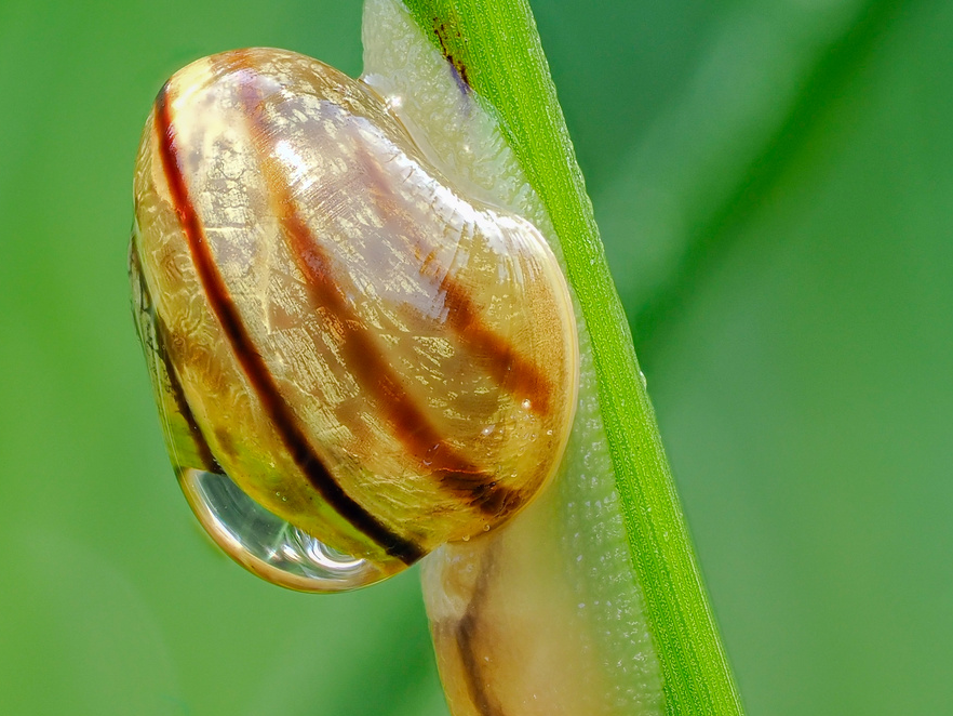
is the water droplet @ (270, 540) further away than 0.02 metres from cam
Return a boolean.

true

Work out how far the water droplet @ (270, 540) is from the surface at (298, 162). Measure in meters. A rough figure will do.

0.01

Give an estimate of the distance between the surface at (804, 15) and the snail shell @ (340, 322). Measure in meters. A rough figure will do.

0.02

